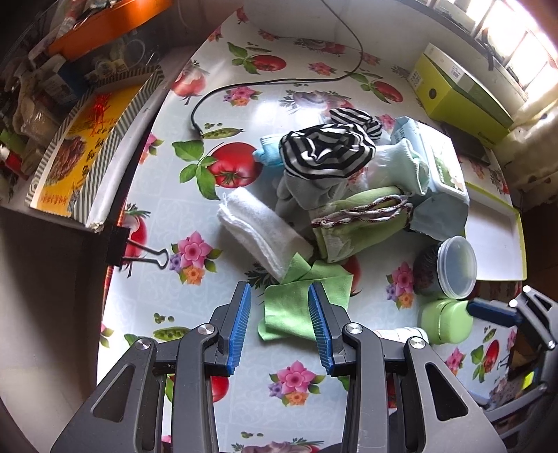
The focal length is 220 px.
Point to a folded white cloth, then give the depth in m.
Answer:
[262,230], 0.206 m

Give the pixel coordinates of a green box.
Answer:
(460, 91)

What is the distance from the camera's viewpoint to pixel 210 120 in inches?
10.39

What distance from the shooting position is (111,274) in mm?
202

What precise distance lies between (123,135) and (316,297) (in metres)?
0.368

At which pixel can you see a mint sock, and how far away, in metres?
(401, 167), 0.188 metres

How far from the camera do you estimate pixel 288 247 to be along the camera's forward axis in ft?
0.669

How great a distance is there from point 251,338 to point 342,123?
0.953 ft

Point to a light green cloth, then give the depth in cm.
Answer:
[300, 307], 20.3 cm

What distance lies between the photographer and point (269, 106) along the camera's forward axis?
27.8 cm

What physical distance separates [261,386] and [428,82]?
0.596 metres

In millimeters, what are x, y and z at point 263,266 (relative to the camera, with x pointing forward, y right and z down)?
(203, -13, 31)

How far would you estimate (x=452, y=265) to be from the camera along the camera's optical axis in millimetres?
170

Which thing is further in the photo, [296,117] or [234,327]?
[296,117]

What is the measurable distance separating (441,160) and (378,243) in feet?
0.449

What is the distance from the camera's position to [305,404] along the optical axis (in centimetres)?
18.0

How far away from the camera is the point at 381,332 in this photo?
0.185 meters

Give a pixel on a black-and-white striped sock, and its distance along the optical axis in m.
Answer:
[324,150], 0.163 m

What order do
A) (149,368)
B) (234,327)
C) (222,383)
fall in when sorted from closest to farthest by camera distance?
1. (149,368)
2. (234,327)
3. (222,383)

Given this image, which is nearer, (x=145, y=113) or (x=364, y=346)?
(x=364, y=346)

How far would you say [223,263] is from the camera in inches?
8.56

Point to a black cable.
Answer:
(279, 80)

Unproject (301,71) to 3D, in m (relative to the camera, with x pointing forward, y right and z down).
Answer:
(0.311, 0.044, -0.300)
